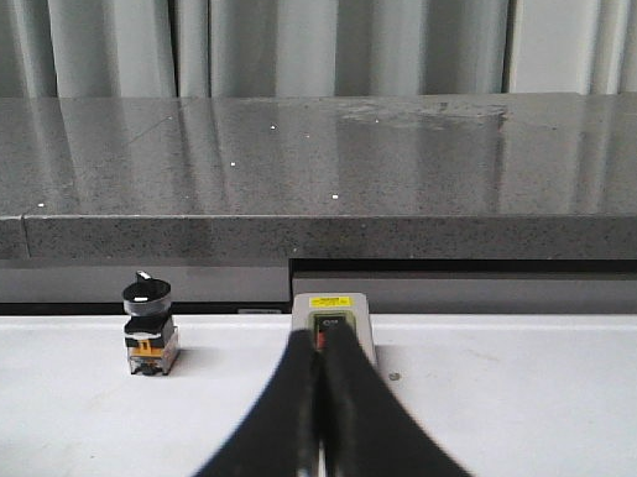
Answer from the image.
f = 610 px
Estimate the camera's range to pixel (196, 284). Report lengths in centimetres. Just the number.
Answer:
55.2
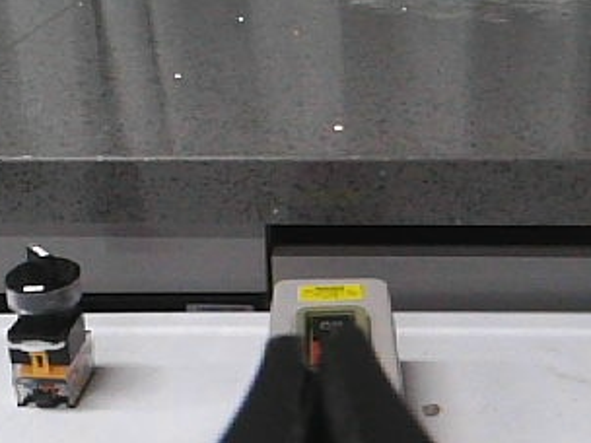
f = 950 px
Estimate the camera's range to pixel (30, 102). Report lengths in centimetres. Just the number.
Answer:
61.7
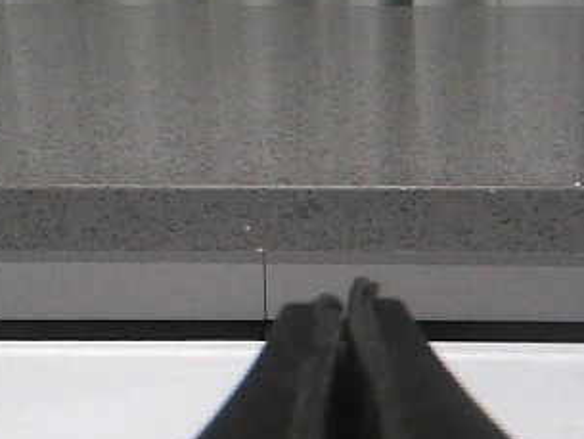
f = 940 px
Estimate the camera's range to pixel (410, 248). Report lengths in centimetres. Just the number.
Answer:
53.7
